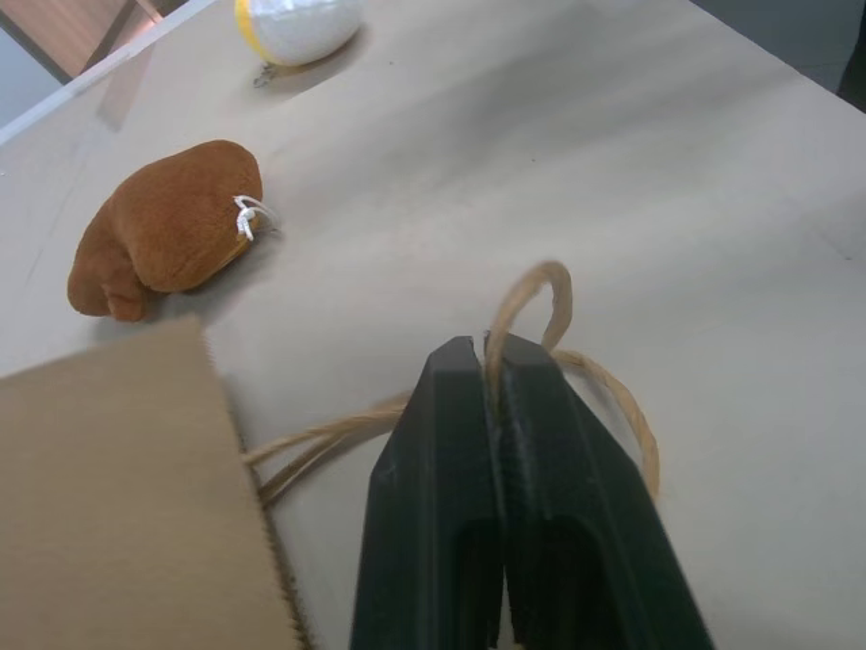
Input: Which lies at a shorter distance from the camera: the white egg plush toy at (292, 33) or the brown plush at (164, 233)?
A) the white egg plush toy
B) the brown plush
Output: B
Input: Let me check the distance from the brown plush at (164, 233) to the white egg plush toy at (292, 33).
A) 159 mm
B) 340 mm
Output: A
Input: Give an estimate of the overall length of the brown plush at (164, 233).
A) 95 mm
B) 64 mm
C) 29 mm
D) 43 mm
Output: A
